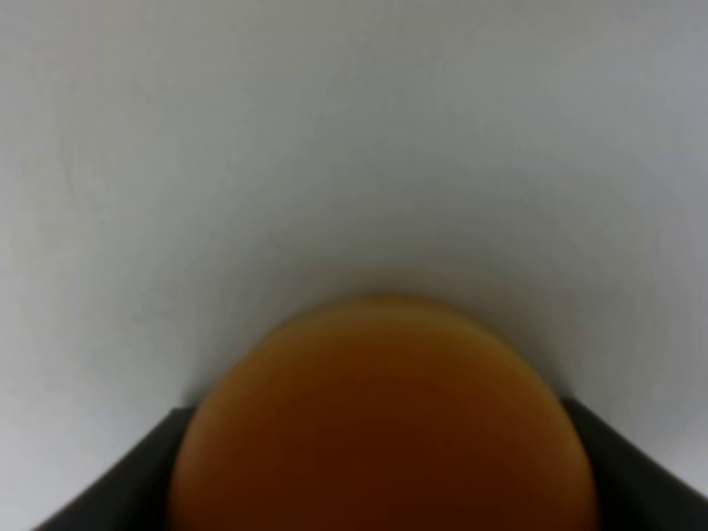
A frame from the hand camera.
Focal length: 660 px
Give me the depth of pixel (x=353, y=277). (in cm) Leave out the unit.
12.2
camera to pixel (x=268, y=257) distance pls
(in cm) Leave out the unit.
12.1
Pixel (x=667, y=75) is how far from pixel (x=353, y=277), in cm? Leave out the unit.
6.2
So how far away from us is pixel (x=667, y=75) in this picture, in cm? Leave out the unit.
11.1
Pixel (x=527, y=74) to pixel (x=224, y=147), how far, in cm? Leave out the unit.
5.2
